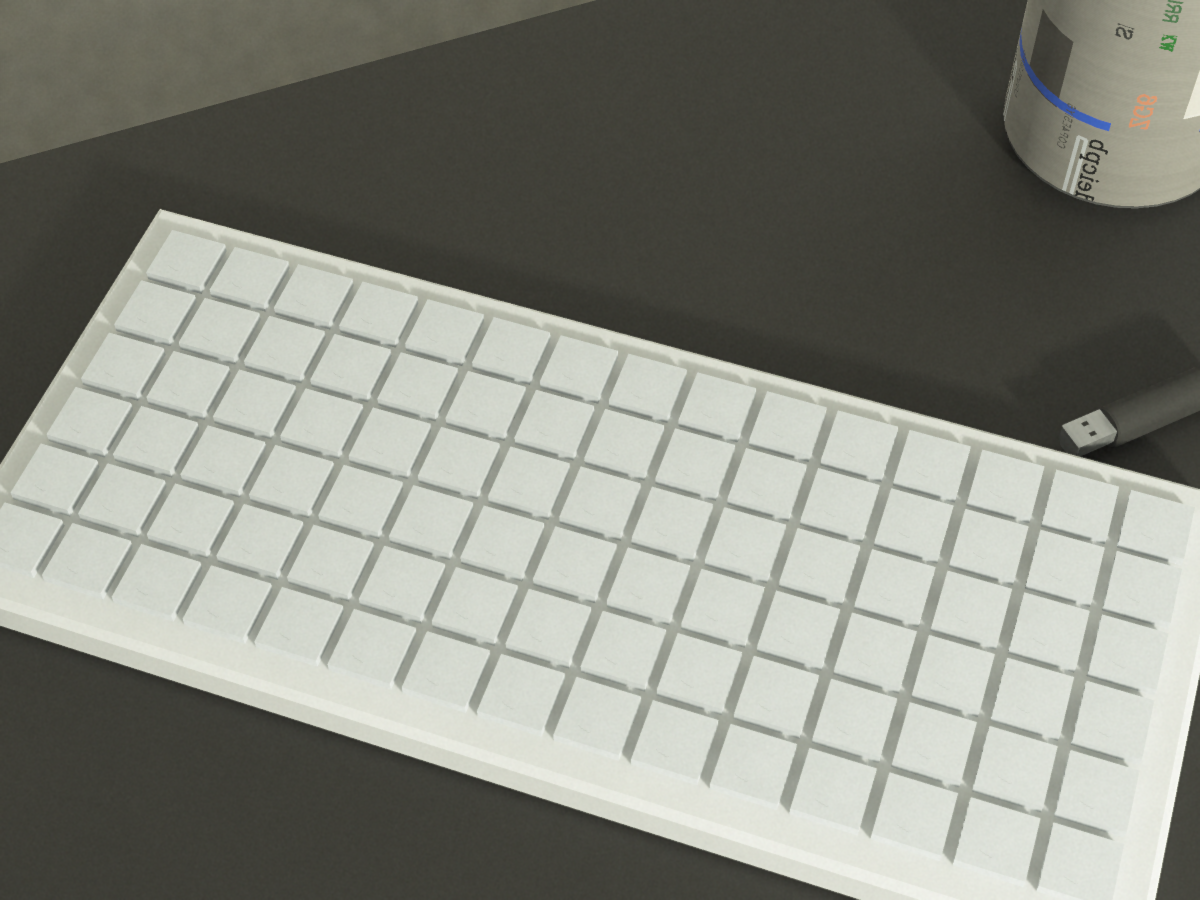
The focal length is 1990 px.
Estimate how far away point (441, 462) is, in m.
0.506
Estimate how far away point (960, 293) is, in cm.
55.8
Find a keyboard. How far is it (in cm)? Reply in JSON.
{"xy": [615, 574], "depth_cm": 49.0}
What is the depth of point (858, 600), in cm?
48.2
